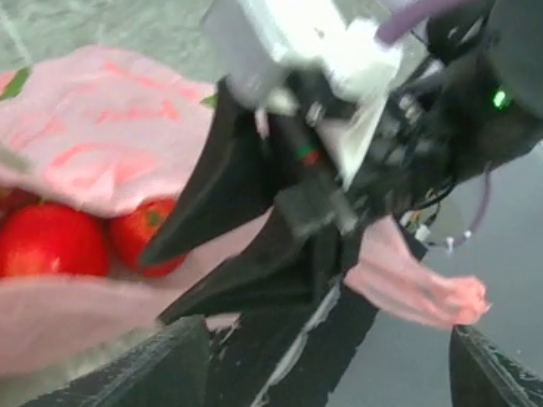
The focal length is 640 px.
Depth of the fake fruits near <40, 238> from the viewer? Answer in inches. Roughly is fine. 17 in.
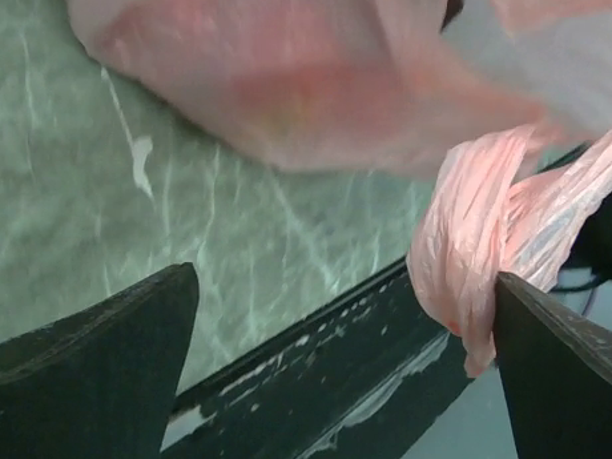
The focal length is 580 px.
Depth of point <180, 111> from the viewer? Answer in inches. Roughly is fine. 13 in.
